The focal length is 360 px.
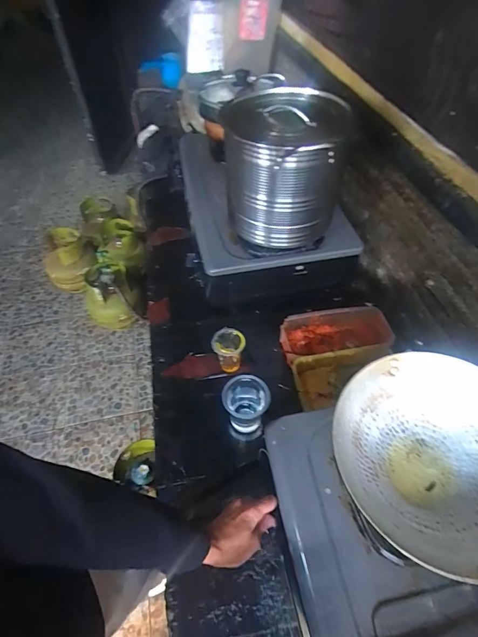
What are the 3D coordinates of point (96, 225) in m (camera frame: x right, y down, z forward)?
(-0.738, -0.483, 1.880)

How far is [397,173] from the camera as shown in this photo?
35.42 inches

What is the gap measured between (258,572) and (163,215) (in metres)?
1.066

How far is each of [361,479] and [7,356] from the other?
1678 millimetres

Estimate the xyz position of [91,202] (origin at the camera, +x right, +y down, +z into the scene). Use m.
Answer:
(-0.786, -0.621, 1.935)

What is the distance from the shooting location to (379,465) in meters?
0.538

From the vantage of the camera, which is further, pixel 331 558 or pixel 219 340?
pixel 219 340

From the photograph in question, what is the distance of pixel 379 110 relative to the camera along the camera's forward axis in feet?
2.918

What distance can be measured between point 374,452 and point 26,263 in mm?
2105

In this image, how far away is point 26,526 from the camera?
0.320 m

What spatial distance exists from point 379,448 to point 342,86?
0.947 m

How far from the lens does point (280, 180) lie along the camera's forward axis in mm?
727

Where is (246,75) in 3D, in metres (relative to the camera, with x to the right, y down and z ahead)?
(0.023, -0.712, 1.060)

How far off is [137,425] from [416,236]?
1.183 meters

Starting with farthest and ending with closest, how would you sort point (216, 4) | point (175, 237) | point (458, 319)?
point (216, 4)
point (175, 237)
point (458, 319)

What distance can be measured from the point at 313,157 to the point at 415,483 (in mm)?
577

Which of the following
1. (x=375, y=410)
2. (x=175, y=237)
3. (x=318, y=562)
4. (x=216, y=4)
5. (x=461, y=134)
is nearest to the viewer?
(x=318, y=562)

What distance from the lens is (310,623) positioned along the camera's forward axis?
0.452 metres

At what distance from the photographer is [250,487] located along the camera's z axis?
0.682m

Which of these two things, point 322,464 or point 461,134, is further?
point 461,134

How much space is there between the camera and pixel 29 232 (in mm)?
2140

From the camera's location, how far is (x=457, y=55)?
71.3 centimetres
